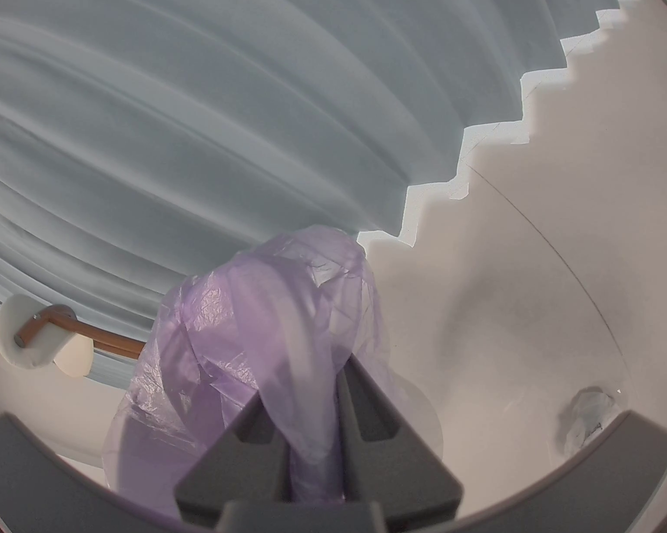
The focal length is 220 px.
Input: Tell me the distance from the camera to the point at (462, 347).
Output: The camera is 37.1 cm from the point at (462, 347).
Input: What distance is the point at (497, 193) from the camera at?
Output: The camera is 39.1 cm from the point at (497, 193).
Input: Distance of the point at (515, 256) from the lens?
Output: I'd say 34.2 cm.
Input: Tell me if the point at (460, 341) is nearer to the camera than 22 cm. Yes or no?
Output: no
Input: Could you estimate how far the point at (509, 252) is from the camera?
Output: Its depth is about 35.1 cm.
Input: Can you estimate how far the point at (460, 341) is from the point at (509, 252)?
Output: approx 18.4 cm
